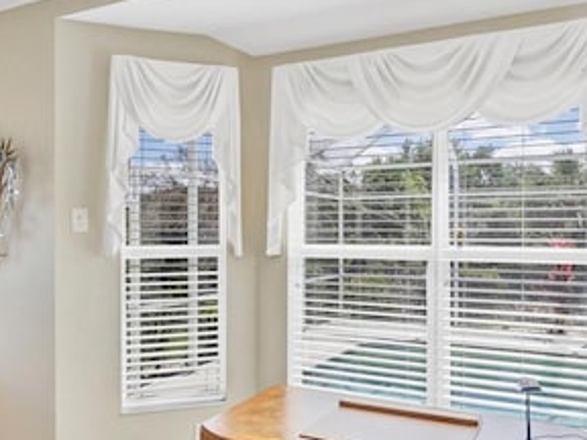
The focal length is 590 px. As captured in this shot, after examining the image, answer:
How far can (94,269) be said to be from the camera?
10.3ft

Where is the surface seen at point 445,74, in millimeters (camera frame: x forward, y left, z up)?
(2788, -723, 690)

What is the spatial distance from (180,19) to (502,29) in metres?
1.59

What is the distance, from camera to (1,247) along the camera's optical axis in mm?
3215

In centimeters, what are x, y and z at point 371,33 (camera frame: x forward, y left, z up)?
(305, -41, 96)

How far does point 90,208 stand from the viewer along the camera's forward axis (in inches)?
124

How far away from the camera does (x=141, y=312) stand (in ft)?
10.6

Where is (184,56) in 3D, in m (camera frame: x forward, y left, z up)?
(3.28, 0.59, 0.90)

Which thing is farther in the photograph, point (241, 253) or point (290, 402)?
point (241, 253)

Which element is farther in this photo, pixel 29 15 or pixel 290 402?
pixel 29 15

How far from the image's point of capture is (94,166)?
3.16m

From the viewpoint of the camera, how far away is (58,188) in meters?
3.07

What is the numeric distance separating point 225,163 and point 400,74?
1061mm

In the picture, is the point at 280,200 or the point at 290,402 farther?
the point at 280,200

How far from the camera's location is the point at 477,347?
113 inches

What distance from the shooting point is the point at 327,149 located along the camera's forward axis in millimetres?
3282

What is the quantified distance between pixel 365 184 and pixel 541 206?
90 cm

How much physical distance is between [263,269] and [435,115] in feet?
4.33

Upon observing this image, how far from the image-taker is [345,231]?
3.24 meters

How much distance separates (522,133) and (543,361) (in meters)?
1.08

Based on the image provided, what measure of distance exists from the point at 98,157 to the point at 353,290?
1.53 metres
